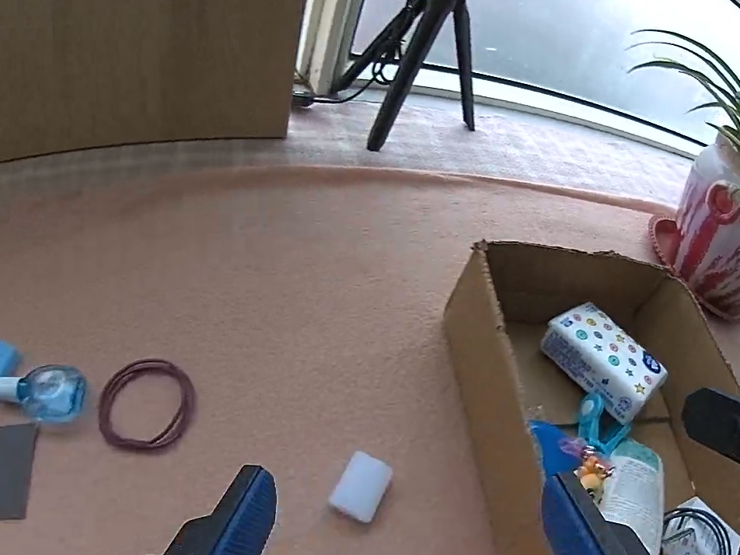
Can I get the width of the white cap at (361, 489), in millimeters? About 23 millimeters.
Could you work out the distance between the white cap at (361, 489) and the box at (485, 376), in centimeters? It comes to 8.2 centimeters.
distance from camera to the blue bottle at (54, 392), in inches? It's 7.5 inches away.
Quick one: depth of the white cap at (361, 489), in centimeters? Its depth is about 21.5 centimeters.
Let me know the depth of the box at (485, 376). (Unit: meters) About 0.236 meters from the camera.
